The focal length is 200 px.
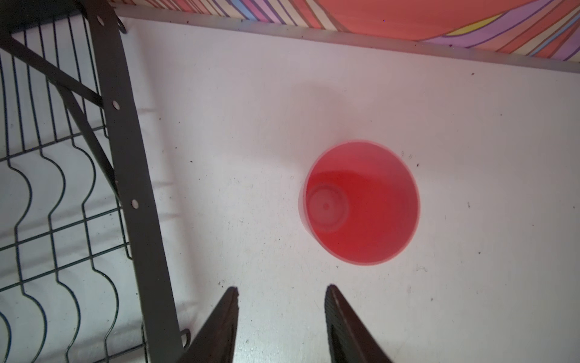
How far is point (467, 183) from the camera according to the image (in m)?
0.245

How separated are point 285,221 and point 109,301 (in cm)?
19.2

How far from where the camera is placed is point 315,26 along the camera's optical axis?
29.5 centimetres

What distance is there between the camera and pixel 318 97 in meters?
0.263

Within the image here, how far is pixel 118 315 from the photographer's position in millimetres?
200

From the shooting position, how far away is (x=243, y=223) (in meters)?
0.236

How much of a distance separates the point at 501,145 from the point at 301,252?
278 millimetres

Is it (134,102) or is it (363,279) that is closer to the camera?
(363,279)

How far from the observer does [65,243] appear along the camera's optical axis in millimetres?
206

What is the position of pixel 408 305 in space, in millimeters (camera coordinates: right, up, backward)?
(144, -129, -223)

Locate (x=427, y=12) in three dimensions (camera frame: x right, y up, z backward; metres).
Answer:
(0.191, 0.200, -0.258)

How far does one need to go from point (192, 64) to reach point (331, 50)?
187 mm

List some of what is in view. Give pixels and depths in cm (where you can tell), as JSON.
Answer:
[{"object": "pink tumbler", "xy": [361, 204]}, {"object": "desk", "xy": [251, 125], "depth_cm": 25.6}]

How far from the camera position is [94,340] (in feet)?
0.643

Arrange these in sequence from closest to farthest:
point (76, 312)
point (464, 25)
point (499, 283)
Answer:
point (76, 312) < point (499, 283) < point (464, 25)

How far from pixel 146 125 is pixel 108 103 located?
2.54 inches

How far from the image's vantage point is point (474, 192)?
0.798ft

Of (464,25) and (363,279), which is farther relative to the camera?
(464,25)
